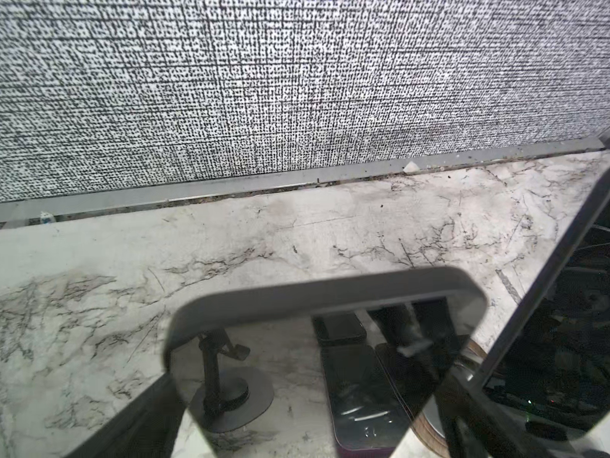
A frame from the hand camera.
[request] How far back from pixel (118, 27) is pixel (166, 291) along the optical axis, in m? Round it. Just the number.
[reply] 0.04
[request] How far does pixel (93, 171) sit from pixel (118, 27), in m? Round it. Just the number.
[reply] 0.14
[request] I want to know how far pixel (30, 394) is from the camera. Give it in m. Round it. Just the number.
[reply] 0.19
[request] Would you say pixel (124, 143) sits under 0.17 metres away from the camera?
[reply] No.
